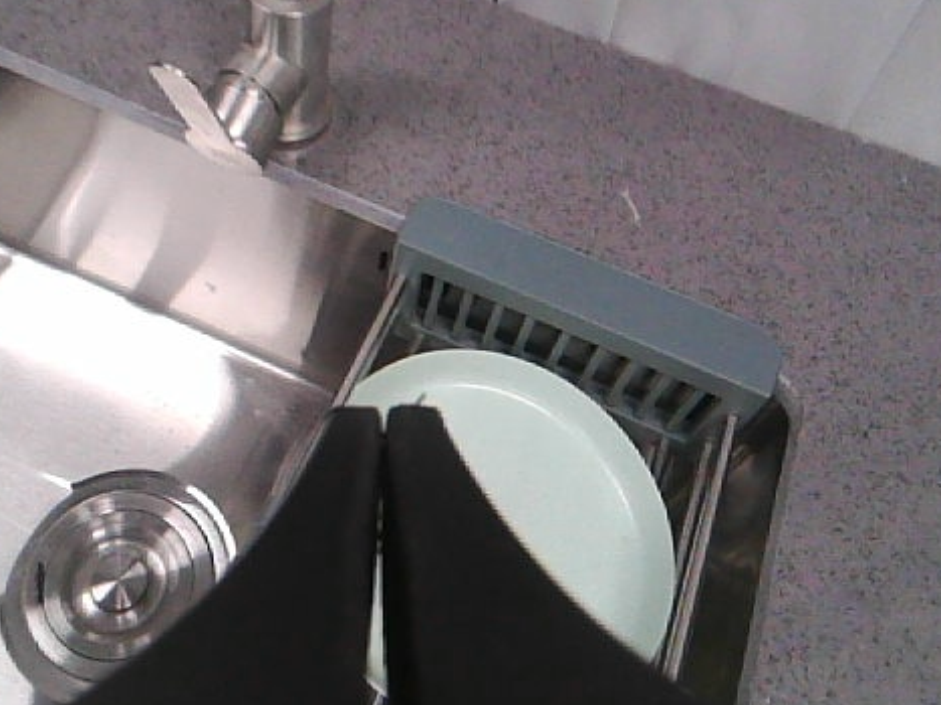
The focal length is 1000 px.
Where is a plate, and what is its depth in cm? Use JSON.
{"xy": [565, 478], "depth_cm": 48.9}
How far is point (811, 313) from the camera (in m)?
0.48
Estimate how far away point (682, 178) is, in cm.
52.6
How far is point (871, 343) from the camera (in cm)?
47.9
